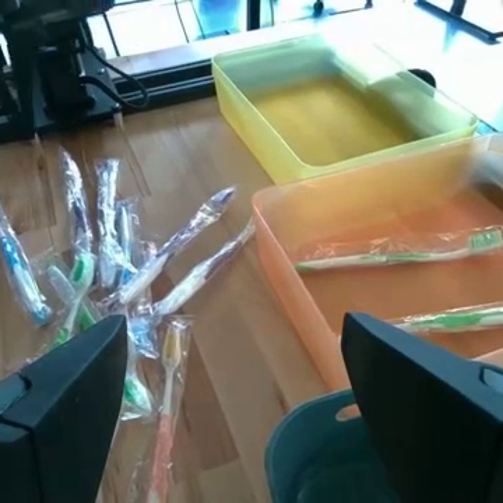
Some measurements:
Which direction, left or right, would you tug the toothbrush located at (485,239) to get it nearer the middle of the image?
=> left
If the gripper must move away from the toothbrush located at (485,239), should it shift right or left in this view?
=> left
